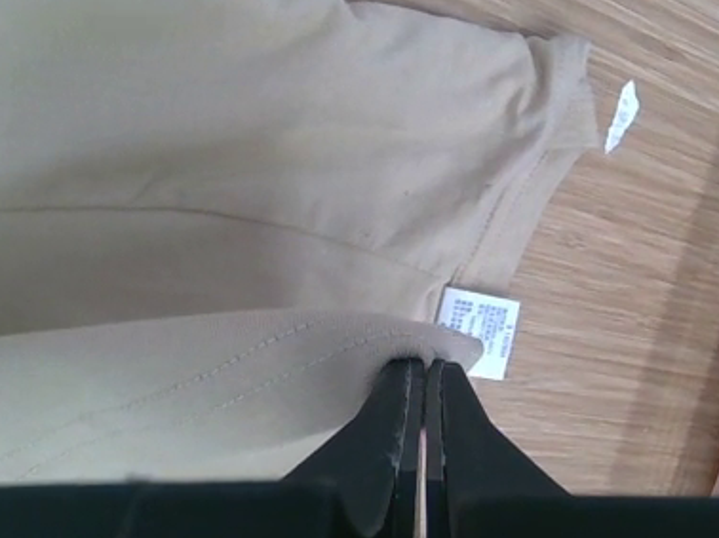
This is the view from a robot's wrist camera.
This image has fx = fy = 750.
Query: Tell me the depth offset from the surface at column 408, row 12 to the surface at column 676, row 326.
Result: 0.078 meters
Query: I'm trying to figure out how much farther back the surface at column 522, row 337 is than the surface at column 33, row 400. Any idea?
Result: 0.064 meters
Query: How far is the surface at column 257, row 535 from me, looking through this camera?
Result: 0.034 meters
Query: How far is the surface at column 54, row 324 from me, looking through this camera?
Result: 0.226 meters
Query: what depth is the surface at column 427, row 120 at
Result: 0.252 meters
Query: Give the 3D distance separating the surface at column 33, row 400 and the surface at column 257, row 535.
Result: 0.214 meters
